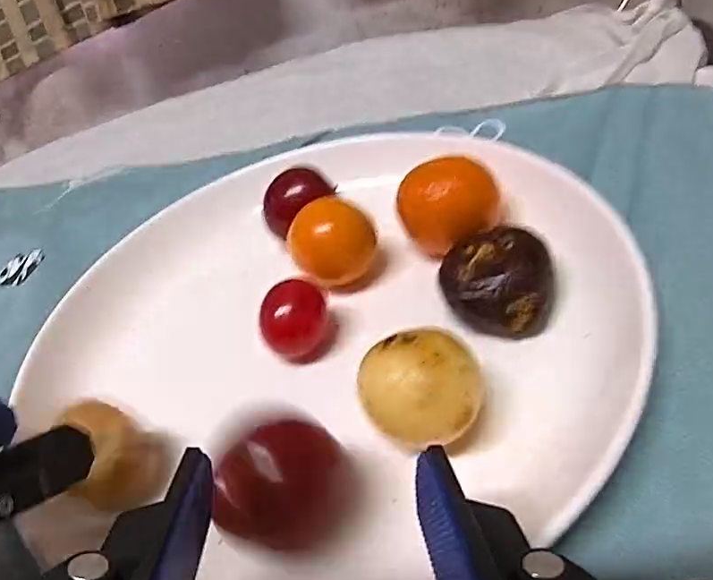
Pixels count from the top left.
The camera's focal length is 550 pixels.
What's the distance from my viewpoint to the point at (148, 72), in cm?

101.8 cm

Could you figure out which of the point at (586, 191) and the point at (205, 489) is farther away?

the point at (586, 191)

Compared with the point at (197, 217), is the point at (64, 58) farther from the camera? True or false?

true

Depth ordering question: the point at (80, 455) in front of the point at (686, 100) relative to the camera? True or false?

true

